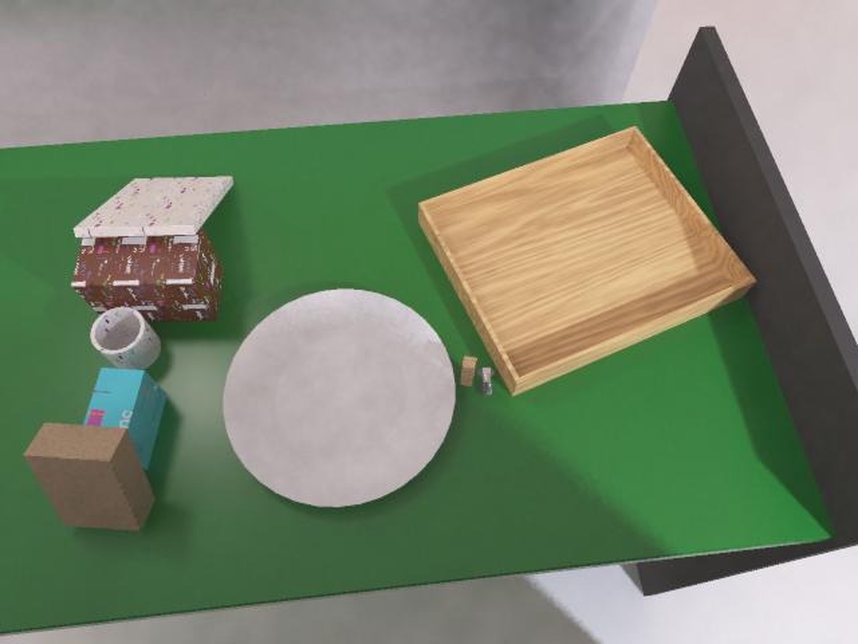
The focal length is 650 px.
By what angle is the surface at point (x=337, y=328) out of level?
17°.
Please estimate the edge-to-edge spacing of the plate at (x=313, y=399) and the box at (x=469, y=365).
0.7cm.
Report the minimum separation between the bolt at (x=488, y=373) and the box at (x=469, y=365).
0.5cm.
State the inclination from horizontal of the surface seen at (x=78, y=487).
67°.
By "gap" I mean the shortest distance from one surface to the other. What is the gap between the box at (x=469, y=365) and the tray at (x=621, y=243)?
3.0cm.
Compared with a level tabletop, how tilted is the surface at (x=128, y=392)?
0°.
